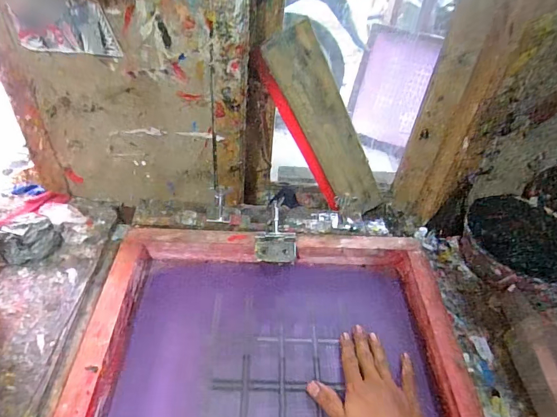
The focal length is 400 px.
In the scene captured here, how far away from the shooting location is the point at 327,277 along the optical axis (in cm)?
62.5

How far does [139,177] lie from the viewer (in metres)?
0.750

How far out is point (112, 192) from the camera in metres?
0.757

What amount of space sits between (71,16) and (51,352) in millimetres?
454

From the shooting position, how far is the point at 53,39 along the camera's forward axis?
1.897 ft

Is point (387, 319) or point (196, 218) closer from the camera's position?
point (387, 319)

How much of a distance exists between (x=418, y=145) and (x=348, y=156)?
146 millimetres

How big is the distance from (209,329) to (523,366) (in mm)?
415

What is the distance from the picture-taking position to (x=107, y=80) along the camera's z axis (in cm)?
62.5

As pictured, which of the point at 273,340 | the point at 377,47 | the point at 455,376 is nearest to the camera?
the point at 455,376

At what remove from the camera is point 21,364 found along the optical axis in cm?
48.3

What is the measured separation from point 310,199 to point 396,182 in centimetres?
19.7

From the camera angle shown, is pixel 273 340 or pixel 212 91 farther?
pixel 212 91

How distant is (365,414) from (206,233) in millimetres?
325

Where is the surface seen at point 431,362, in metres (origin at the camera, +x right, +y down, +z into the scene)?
(0.193, 0.194, 0.500)

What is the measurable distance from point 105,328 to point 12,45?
1.441 ft

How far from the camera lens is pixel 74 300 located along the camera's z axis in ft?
1.802

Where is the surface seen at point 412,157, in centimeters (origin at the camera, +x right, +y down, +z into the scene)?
(28.4, -10.9, 84.3)

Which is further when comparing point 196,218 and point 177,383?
point 196,218

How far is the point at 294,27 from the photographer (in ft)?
2.142

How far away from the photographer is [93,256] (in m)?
0.607

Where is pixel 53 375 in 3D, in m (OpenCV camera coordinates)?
(-0.271, 0.203, 0.478)

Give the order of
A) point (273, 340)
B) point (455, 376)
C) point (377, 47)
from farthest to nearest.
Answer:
point (377, 47)
point (273, 340)
point (455, 376)
